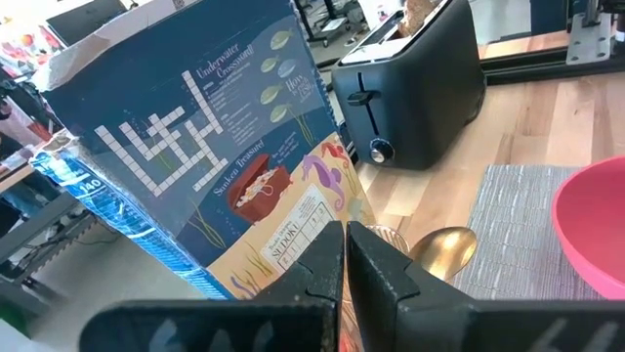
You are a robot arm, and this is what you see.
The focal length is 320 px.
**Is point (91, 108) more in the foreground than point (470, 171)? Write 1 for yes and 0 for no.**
1

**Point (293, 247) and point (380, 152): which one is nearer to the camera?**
point (293, 247)

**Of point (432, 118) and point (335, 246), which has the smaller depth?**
point (335, 246)

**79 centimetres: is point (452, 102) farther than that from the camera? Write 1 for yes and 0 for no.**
0

